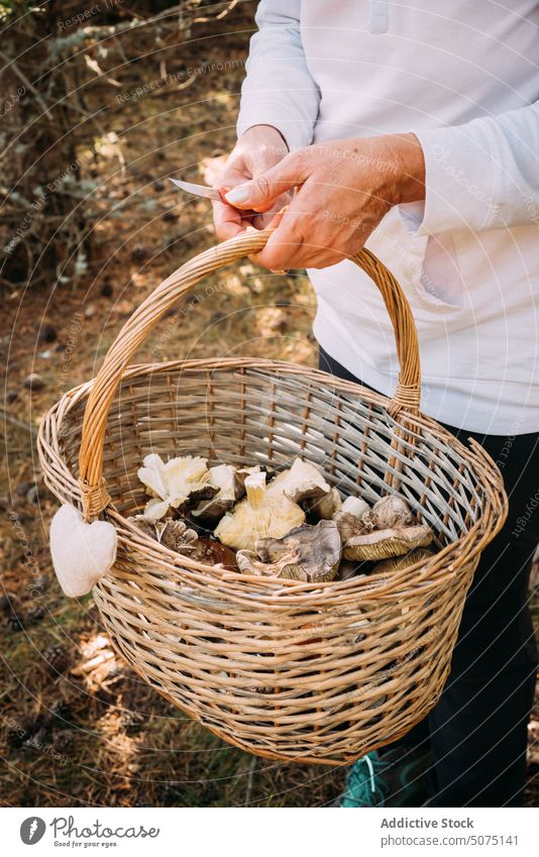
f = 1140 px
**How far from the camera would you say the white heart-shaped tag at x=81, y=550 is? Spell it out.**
Ninety-five centimetres.

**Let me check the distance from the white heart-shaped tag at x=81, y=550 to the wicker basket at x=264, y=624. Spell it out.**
Seventeen centimetres.

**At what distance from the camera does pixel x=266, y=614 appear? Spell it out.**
Ninety-three centimetres.

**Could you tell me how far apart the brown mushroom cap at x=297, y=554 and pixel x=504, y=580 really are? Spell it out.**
Twenty-five centimetres.

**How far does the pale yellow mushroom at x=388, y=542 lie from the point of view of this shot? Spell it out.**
One hundred six centimetres.

